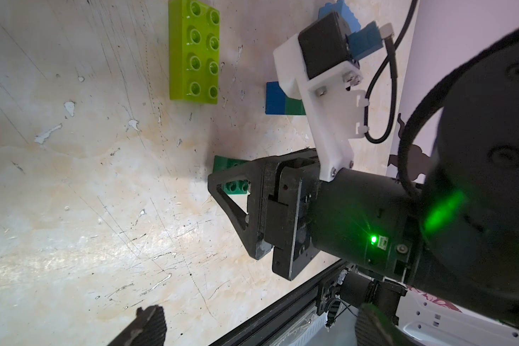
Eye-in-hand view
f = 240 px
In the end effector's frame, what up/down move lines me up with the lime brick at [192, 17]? Shift 11.1 centimeters up.
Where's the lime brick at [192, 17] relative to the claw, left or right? Left, as far as I can tell.
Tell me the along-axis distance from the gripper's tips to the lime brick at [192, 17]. It's 13.1 centimeters.
